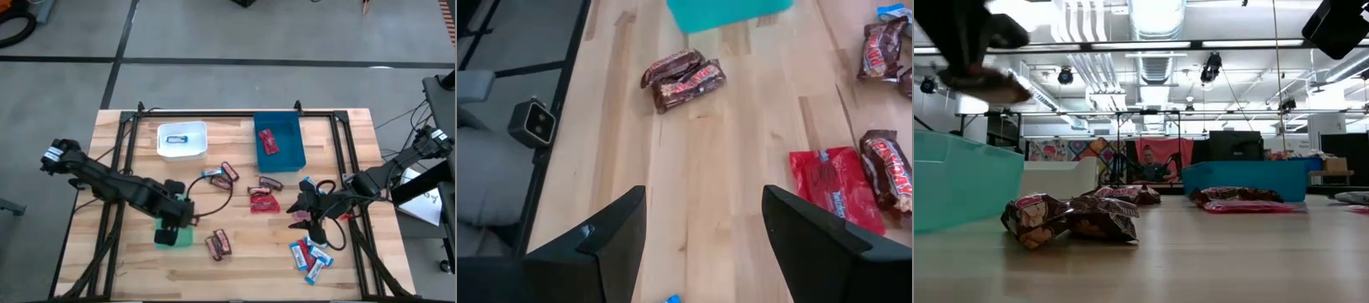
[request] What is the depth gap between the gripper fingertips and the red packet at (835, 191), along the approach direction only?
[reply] About 5.3 inches
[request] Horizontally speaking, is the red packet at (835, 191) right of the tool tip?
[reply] Yes
